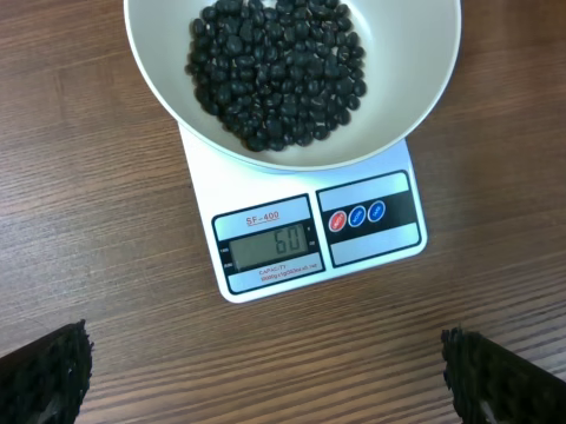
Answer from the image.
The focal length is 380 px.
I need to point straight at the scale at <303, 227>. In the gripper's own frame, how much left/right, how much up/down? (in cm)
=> 1.8 cm right, 5.3 cm down
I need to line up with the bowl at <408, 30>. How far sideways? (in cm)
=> 7.9 cm right
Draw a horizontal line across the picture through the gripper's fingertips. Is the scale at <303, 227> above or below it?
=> Above
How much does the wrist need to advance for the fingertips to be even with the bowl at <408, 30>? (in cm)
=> About 18.3 cm
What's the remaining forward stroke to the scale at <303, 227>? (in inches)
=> About 6.3 in
